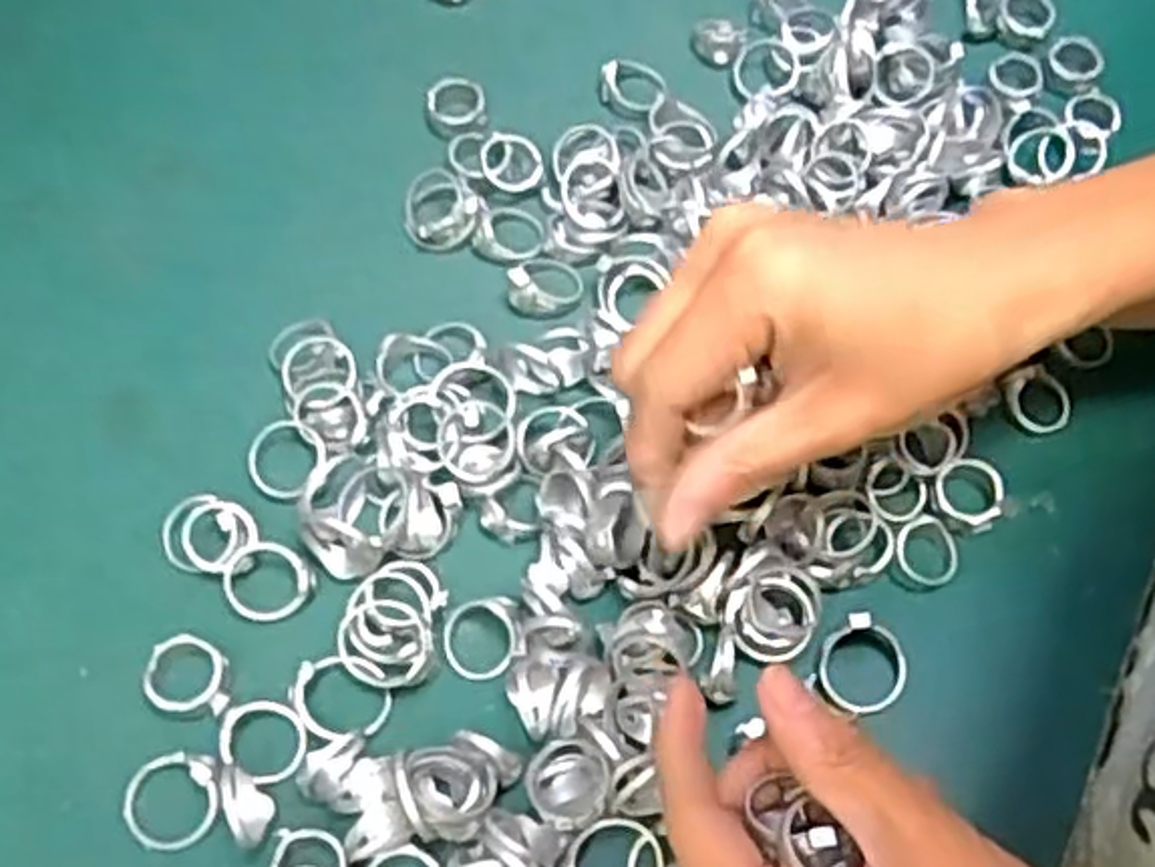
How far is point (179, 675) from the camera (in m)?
0.340
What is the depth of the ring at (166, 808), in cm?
32.7
